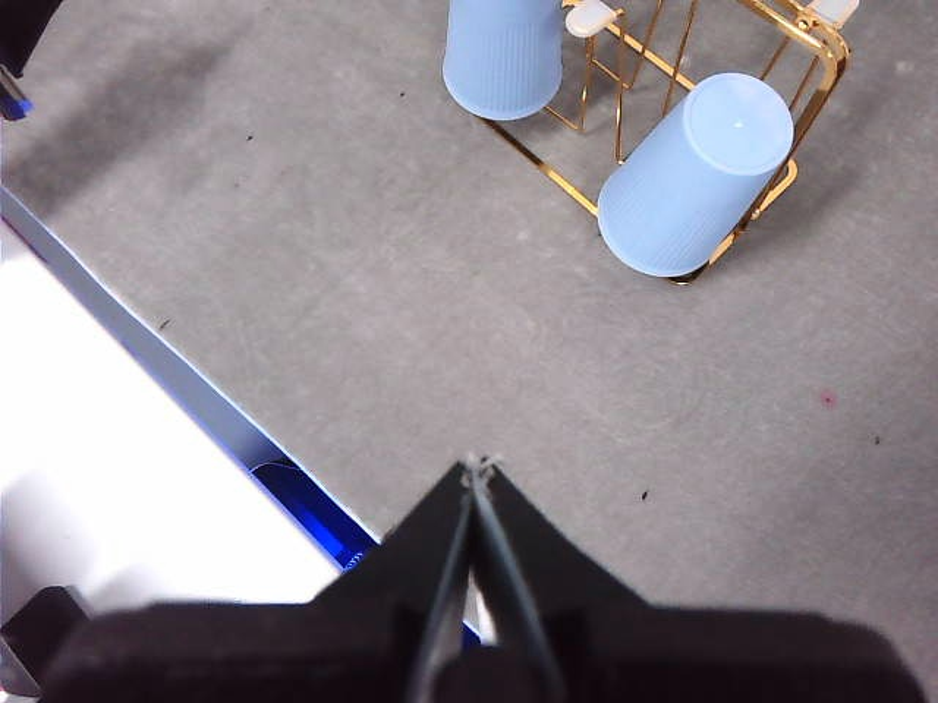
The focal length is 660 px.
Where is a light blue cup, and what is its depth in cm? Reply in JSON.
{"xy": [692, 179], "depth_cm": 33.0}
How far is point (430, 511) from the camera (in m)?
0.10
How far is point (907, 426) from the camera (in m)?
0.42
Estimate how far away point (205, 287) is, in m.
0.47
